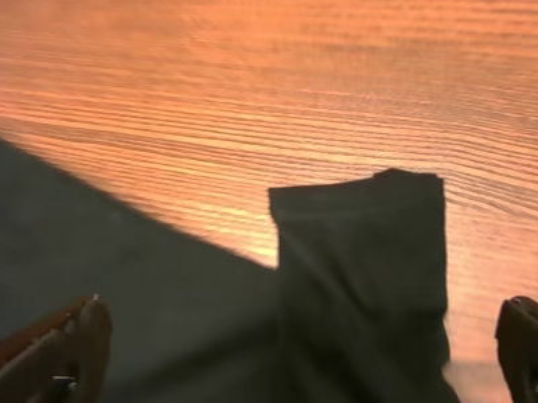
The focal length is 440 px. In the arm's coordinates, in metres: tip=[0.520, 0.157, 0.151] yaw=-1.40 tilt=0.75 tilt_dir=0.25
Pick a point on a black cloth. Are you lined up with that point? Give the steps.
Black cloth: at (6, 241)
Where the gripper would land if lowered vertically: (323, 310)
Error right in the picture ≈ -0.202 m
Error up in the picture ≈ 0.039 m
Picture right, in the arm's axes = (cos(yaw), sin(yaw)) = (cos(-1.40), sin(-1.40)) = (0.170, -0.985)
Picture up, in the arm's axes = (-sin(yaw), cos(yaw)) = (0.985, 0.170)
Move = error right × picture right + error up × picture up = -0.202 × (0.170, -0.985) + 0.039 × (0.985, 0.170) = (0.004, 0.206) m
Goal = tip + move = (0.520, 0.157) + (0.004, 0.206) = (0.524, 0.363) m
Length of the move = √(0.004² + 0.206²) = 0.206 m
Lined up (within 0.02 m)? 0.206 ≥ 0.02, so no
